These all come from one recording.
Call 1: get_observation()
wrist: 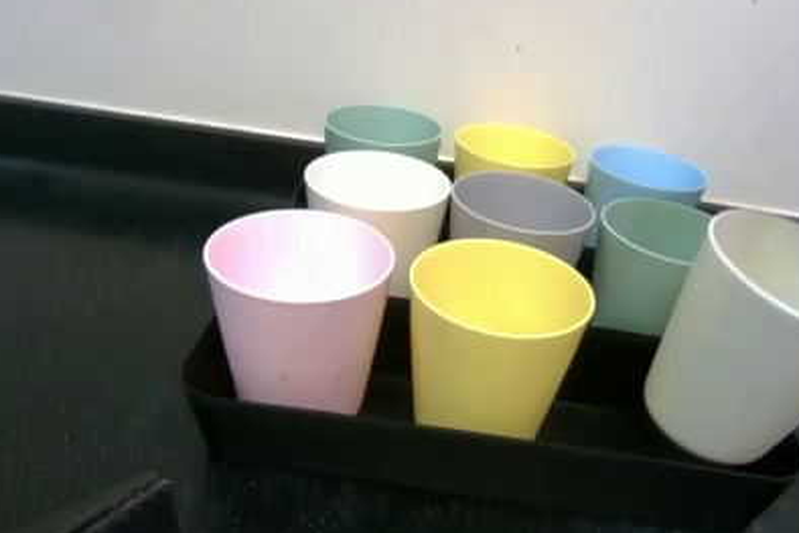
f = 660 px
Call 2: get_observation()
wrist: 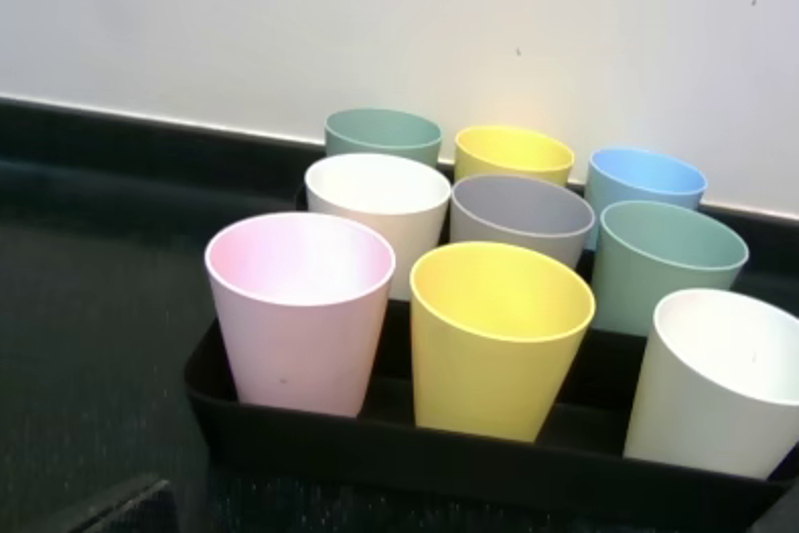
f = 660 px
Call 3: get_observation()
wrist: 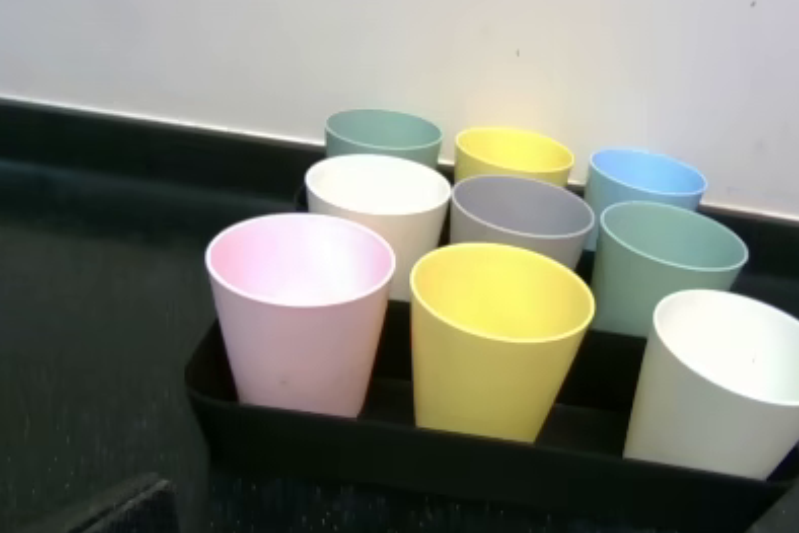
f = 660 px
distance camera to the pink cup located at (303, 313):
24.2 cm
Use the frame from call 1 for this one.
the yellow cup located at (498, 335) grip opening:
6.6 cm
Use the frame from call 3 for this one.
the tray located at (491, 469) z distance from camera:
27.2 cm
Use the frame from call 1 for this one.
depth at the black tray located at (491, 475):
27.4 cm
